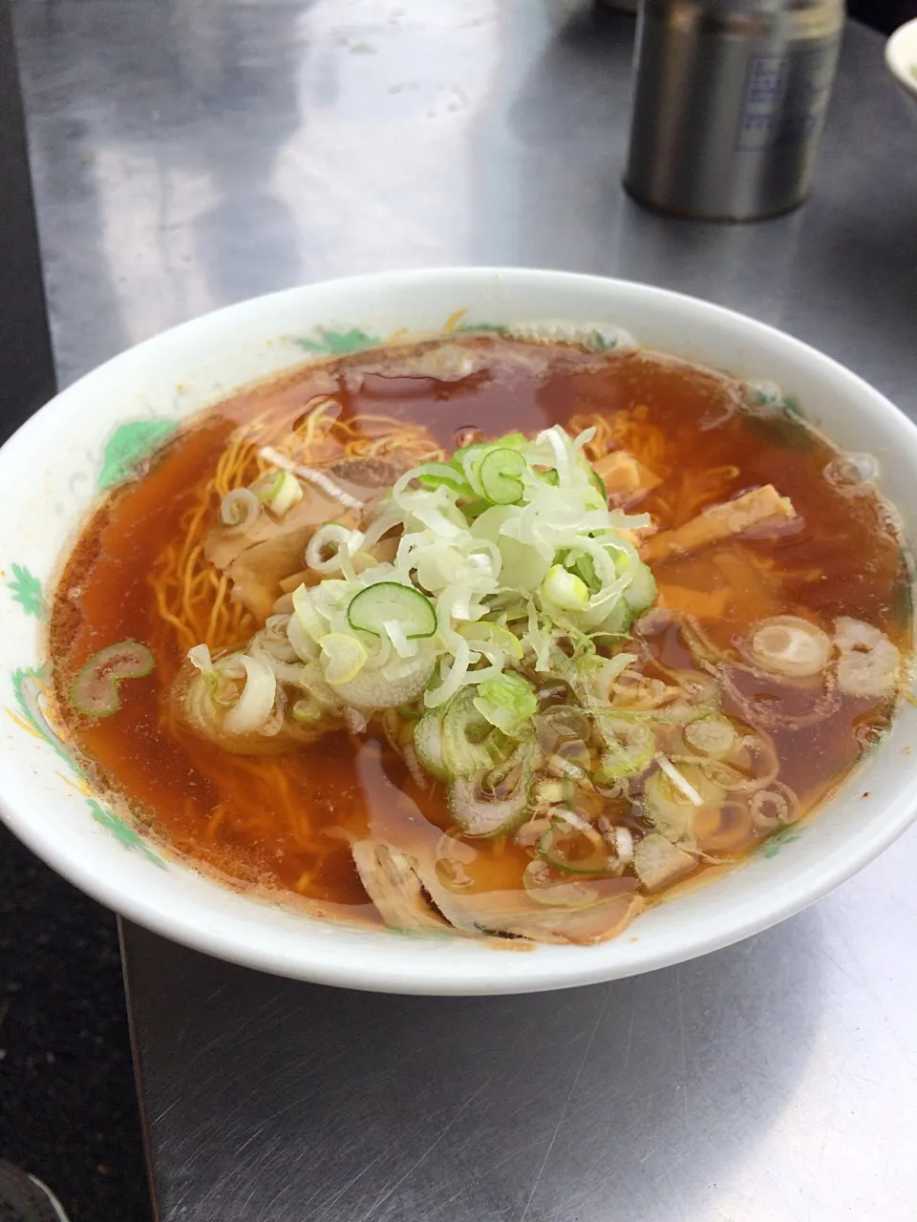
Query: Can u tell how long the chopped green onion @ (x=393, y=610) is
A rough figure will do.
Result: 2 centimeters
